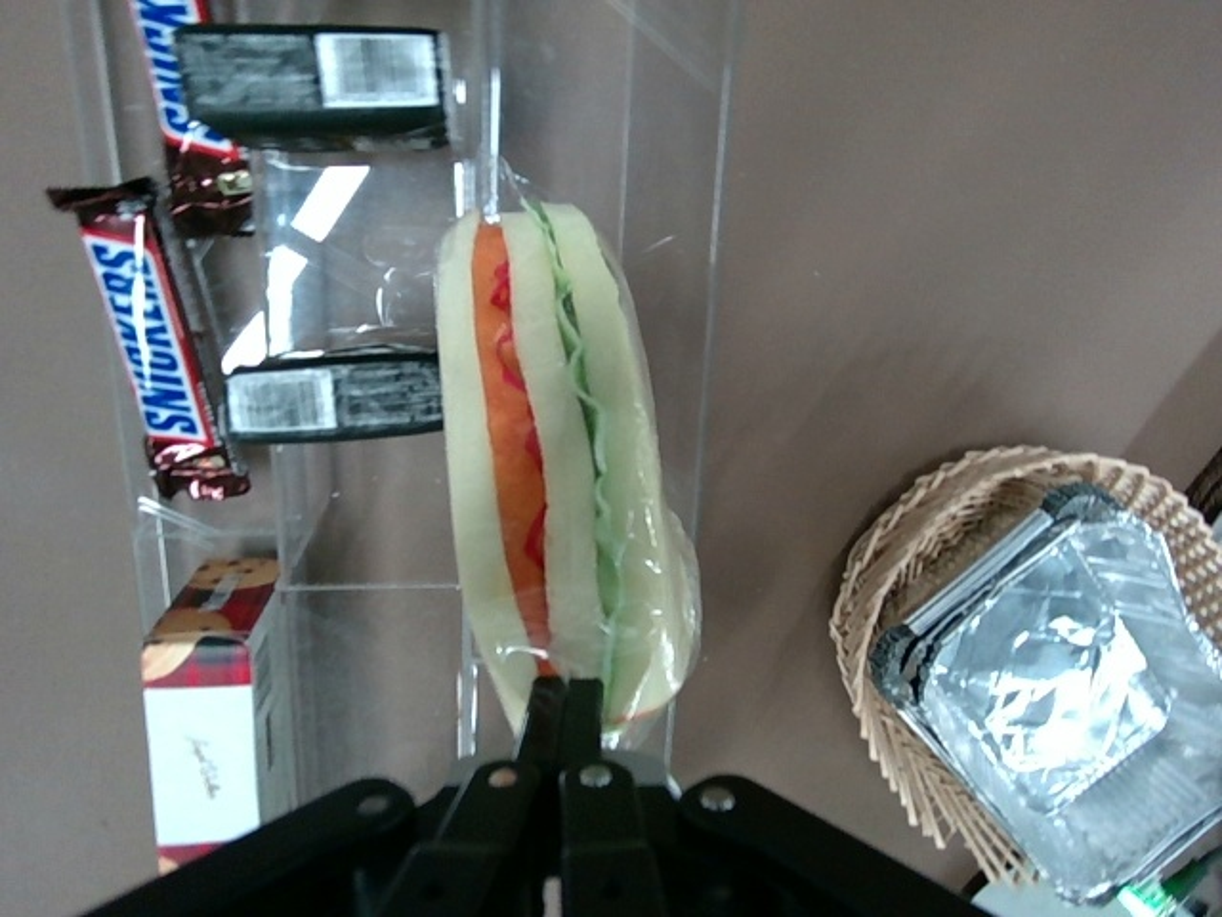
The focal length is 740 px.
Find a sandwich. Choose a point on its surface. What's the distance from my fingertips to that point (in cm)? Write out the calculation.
Where the fingertips would meet: at (573, 712), depth ≈ 15.5 cm
Sandwich: at (558, 480), depth ≈ 17.5 cm
Forward = object depth - fingertip depth = 17.5 - 15.5 = 2.0 cm
Right of the fingertips ≈ -0.5 cm
Down from the fingertips ≈ -4.8 cm
Straight-line distance = sqrt(forward^2 + right^2 + down^2) = sqrt(2.0^2 + (-0.5)^2 + (-4.8)^2) = 5.2 cm
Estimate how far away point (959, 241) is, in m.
0.410
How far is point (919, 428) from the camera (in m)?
0.438
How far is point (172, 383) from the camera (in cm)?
31.6
